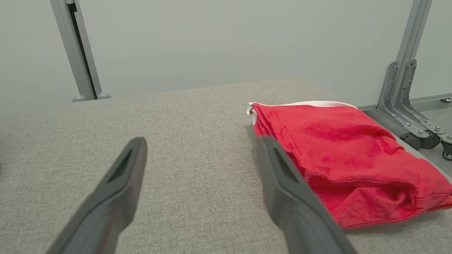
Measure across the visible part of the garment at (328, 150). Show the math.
Real span: about 16.2 cm
Edge pixels: (270, 106), (413, 216)
Span in pixels = sqrt((413 - 270)^2 + (216 - 106)^2) = 180 px
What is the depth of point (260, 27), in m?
0.813
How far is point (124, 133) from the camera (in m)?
0.365
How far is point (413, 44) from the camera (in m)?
0.912
